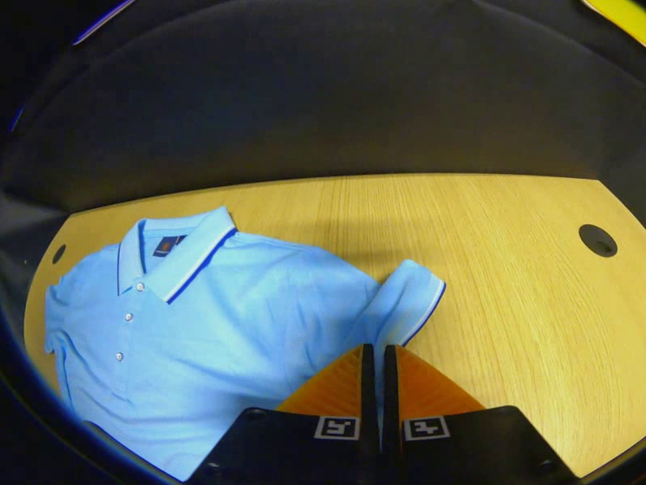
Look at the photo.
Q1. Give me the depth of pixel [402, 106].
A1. 214 mm, roughly.

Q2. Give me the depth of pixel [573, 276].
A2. 163 mm, roughly.

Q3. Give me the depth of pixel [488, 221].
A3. 234 mm, roughly.

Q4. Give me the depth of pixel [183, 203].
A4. 331 mm, roughly.

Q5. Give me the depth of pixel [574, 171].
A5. 245 mm, roughly.

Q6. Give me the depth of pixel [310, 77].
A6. 195 mm, roughly.

